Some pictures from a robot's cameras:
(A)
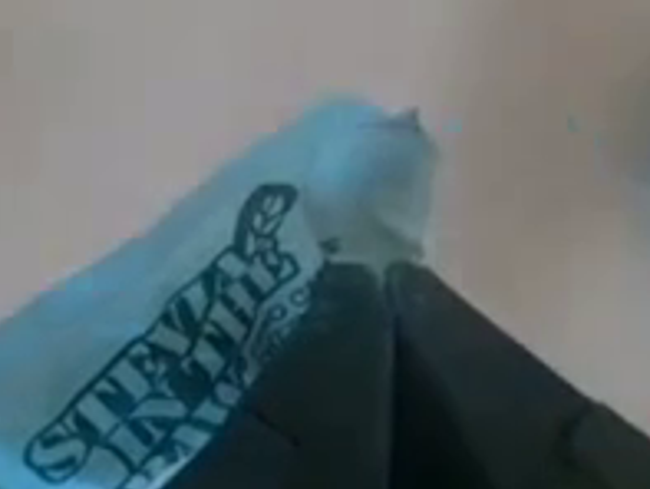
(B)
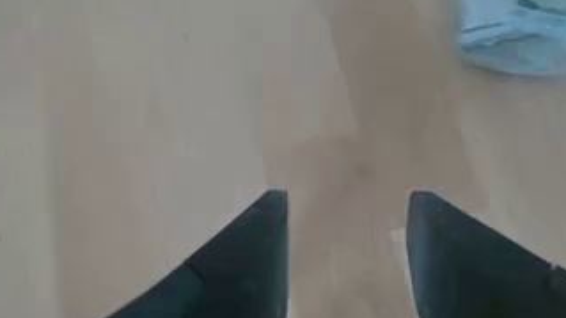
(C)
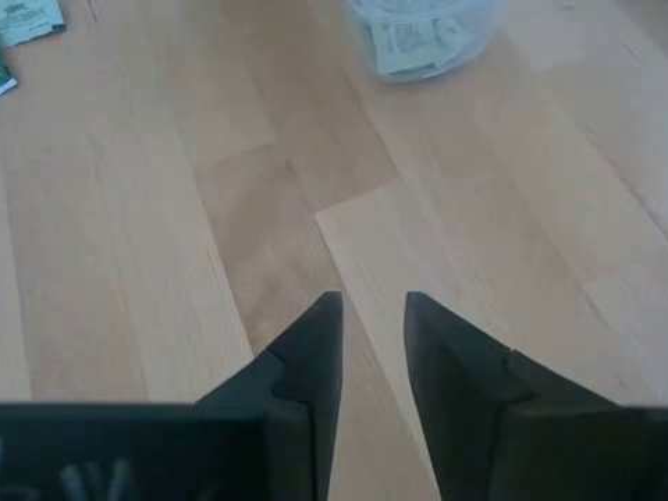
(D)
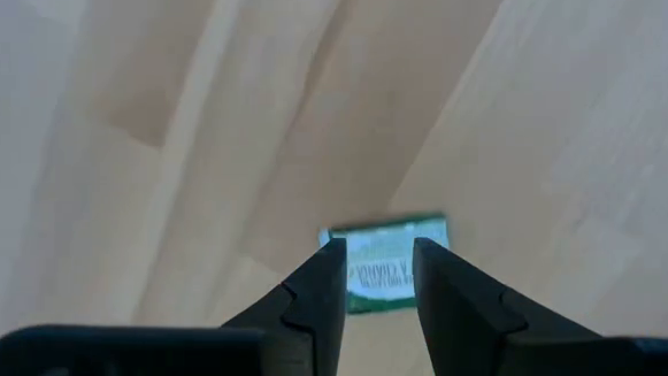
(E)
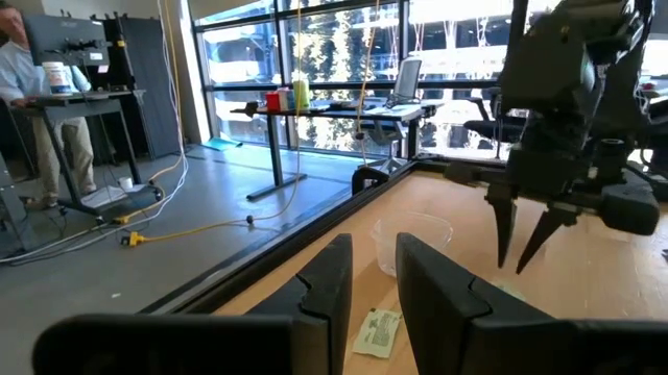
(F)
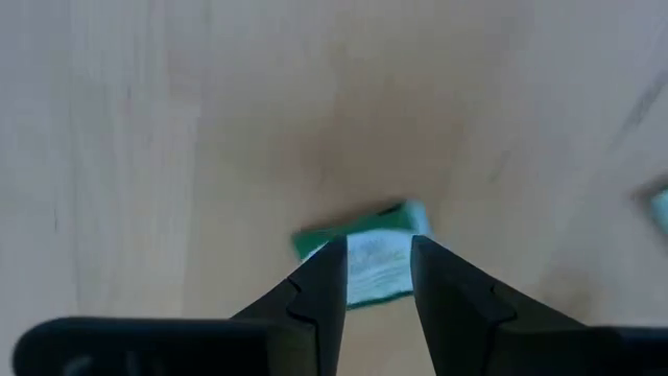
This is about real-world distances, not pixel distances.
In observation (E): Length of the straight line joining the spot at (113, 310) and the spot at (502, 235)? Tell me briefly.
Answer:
Roughly 1.857 m.
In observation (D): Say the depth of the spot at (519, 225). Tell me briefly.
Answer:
Around 0.143 m.
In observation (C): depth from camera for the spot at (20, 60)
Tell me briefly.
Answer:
Around 0.262 m.
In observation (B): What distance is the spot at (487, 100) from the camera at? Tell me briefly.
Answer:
Roughly 0.277 m from the viewpoint.
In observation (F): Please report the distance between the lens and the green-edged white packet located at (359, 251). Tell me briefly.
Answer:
That's 0.132 m.
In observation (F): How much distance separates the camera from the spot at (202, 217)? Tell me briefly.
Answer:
It's about 0.136 m away.
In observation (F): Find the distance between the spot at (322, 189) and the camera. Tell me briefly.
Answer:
0.131 m from the camera.
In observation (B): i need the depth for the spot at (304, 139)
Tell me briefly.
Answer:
It's 0.264 m away.
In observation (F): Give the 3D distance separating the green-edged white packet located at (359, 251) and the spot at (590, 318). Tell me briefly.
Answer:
About 0.110 m.
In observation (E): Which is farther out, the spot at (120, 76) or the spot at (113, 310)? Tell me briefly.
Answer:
The spot at (120, 76) is further.
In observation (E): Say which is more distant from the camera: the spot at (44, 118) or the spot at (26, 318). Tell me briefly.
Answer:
It's the spot at (44, 118).
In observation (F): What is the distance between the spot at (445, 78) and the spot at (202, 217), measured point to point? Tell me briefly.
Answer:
Somewhere around 0.106 m.
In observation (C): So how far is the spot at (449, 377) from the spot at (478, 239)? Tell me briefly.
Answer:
About 0.137 m apart.
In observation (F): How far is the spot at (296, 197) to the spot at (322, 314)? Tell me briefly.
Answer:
Best guess: 0.071 m.
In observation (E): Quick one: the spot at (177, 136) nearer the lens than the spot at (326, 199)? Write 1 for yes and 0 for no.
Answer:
0
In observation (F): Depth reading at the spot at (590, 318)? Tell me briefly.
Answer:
Its depth is about 0.148 m.
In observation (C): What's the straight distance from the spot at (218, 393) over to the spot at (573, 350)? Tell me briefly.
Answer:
I'd say 0.168 m.
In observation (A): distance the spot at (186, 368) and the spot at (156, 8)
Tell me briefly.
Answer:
0.110 m
